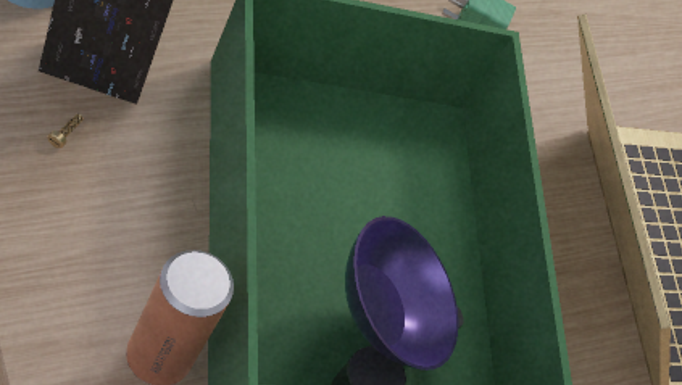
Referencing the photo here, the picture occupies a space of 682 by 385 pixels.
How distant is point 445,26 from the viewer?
1.138 metres

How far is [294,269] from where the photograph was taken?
3.562 feet

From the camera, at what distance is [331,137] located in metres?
1.173

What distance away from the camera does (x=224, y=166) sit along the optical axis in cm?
105.6

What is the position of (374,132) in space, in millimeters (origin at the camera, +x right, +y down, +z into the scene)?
(32, -56, 1194)

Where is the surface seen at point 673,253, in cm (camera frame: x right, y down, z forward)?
(32.7, 6.0, 122.7)

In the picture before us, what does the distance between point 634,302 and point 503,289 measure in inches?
5.80

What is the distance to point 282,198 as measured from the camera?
1120 mm

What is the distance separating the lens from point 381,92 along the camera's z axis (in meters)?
1.219

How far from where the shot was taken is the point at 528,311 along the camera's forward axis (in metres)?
1.049

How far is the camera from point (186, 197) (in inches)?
43.02

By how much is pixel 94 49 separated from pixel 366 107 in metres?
0.270

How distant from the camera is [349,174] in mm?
1158

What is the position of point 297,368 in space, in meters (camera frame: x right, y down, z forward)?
(-0.036, 0.144, 1.038)

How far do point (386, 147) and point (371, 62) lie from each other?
0.267 ft
